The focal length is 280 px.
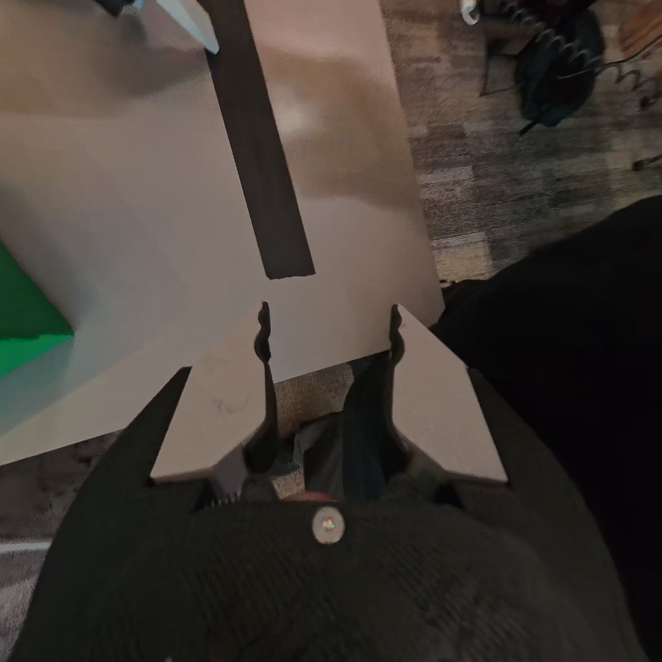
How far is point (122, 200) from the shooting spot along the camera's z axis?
0.762ft

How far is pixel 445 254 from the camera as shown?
4.127 ft

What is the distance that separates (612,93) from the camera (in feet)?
5.187

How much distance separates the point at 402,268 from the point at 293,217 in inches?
5.02

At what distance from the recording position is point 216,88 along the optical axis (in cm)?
25.5

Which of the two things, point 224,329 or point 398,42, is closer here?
point 224,329

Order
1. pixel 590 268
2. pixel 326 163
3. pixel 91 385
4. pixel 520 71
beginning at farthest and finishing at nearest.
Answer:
pixel 520 71 > pixel 326 163 > pixel 91 385 > pixel 590 268

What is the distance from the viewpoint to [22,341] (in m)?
0.163

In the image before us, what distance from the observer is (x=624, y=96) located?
160.9cm

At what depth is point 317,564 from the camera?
0.045m

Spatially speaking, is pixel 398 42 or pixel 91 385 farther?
pixel 398 42

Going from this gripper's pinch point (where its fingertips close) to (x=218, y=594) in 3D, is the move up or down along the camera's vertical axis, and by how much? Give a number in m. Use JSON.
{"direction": "down", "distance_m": 0.055}

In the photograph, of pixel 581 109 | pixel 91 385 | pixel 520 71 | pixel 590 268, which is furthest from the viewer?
pixel 581 109

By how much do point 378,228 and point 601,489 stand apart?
26.2 centimetres

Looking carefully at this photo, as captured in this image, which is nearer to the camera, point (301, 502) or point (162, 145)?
point (301, 502)

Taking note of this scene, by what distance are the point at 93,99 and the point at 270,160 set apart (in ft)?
0.474

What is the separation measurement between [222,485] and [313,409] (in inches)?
41.04

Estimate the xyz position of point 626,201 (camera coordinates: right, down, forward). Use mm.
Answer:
(1703, -746, 1600)

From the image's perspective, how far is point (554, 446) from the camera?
0.163 meters

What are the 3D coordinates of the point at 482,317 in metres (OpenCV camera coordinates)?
(0.130, -0.011, 0.239)

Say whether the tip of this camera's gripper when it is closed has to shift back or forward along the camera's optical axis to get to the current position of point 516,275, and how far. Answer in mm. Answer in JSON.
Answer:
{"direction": "forward", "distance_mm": 89}

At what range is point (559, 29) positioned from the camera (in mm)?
1212

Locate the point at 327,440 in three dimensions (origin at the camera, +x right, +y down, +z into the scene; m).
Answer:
(-0.007, 0.196, 0.497)

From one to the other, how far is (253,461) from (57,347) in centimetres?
24.5

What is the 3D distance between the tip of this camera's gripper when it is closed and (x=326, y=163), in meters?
0.204

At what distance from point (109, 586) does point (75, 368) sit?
24.4cm

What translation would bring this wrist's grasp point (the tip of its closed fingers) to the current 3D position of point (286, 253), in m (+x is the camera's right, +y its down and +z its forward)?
(-0.043, -0.061, 0.119)
